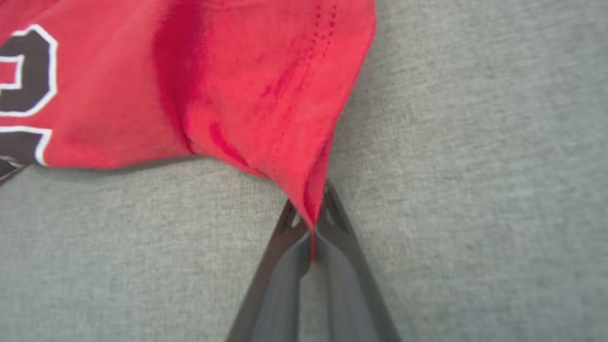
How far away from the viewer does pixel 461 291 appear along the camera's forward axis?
3.09 inches

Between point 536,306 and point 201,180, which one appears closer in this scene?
point 536,306

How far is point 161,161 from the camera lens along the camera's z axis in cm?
12.2

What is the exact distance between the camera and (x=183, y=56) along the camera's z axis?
112 millimetres

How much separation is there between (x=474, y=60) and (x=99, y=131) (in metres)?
0.141

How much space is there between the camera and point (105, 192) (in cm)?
12.5

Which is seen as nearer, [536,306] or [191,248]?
[536,306]

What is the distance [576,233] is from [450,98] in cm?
5.0

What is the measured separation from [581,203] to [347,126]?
0.068m

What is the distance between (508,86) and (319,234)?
0.244 feet

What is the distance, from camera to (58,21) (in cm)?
12.7

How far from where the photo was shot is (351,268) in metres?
0.068

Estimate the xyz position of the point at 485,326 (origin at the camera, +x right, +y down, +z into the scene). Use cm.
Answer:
(4.7, 4.0, 7.5)

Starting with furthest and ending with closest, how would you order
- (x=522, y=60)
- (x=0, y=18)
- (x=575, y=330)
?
(x=0, y=18) → (x=522, y=60) → (x=575, y=330)

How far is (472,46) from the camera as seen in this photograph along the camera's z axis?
0.097 metres

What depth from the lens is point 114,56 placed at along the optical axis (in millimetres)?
106

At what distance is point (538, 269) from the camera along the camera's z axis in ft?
0.245

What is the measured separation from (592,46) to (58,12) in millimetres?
209

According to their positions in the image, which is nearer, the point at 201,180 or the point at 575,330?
the point at 575,330

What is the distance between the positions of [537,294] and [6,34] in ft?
0.865

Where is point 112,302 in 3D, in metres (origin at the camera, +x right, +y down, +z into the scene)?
(-0.073, 0.050, 0.110)

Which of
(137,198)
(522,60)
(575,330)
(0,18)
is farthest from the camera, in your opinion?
(0,18)

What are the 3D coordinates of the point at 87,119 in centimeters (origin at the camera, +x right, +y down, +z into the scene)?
(-8.5, -2.0, 11.3)
